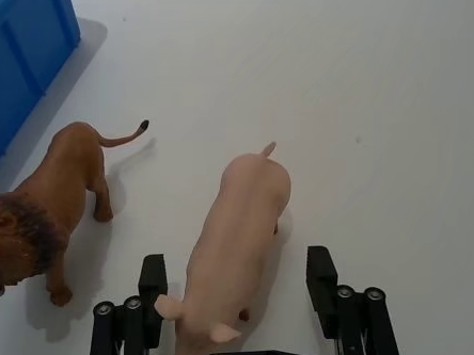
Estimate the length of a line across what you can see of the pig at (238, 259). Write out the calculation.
Physical size ≈ 2.9 cm
Edge pixels: (198, 239), (265, 273)
Size in pixels = sqrt((265 - 198)^2 + (273 - 239)^2) = 75 px
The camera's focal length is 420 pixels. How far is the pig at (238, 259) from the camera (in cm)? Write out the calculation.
Distance from the camera = focal length * physical size / size in pixels = 420 * 2.9 / 75 = 16.2 cm
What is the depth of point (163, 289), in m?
0.16
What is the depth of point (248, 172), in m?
0.17
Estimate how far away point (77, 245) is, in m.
0.20
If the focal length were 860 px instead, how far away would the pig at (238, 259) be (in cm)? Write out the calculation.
Distance from the camera = focal length * physical size / size in pixels = 860 * 2.9 / 75 = 33.3 cm
